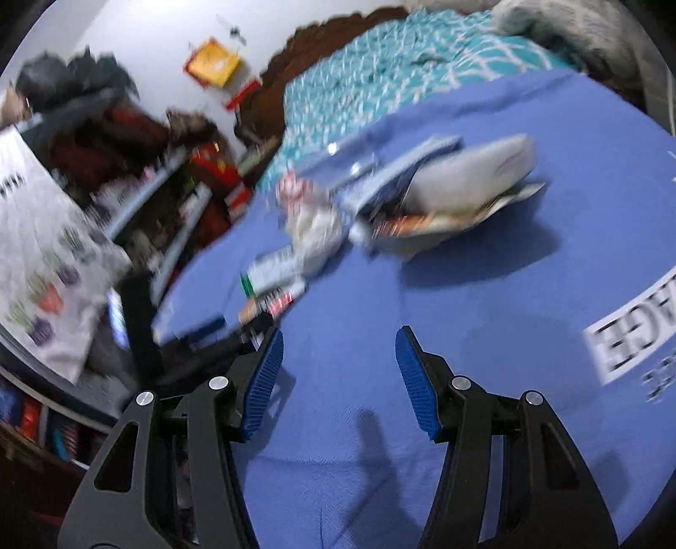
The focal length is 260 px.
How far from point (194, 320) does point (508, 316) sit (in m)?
0.501

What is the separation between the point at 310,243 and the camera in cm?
27.2

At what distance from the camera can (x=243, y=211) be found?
6.271ft

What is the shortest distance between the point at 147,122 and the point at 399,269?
2044mm

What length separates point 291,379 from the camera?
0.222m

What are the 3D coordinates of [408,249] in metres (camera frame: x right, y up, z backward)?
(0.055, 0.018, -0.198)

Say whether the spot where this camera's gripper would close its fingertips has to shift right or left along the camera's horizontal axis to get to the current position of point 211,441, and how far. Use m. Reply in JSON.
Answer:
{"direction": "left", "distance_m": 0.034}

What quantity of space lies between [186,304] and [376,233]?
20.62 inches

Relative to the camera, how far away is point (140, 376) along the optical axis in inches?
5.48

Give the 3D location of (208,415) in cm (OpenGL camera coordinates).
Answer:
(-3.8, -4.2, -6.1)

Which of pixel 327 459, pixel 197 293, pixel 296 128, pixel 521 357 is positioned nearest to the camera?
pixel 521 357

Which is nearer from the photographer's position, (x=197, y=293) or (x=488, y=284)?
(x=488, y=284)

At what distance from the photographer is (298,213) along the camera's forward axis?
28.8 centimetres

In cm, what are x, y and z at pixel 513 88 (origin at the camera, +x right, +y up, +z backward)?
(26.9, 27.9, -25.1)

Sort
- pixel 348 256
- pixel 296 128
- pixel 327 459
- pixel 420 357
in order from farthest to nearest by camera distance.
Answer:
1. pixel 296 128
2. pixel 348 256
3. pixel 327 459
4. pixel 420 357

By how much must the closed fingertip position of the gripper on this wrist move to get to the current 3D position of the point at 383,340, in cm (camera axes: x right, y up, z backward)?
(3.5, -1.6, -6.5)

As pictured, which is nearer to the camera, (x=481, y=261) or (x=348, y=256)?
(x=481, y=261)

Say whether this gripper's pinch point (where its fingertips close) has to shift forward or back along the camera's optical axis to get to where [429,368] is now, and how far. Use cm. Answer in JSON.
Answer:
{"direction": "back", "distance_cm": 4.2}

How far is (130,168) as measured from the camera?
1.171m

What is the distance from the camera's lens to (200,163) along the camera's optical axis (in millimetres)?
1597

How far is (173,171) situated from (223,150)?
519mm

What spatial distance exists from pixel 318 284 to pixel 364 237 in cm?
10.1

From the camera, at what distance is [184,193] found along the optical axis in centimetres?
163.9

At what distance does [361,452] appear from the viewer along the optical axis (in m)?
0.144

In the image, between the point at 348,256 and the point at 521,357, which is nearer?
the point at 521,357

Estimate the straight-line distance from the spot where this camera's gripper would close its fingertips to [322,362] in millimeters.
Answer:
96
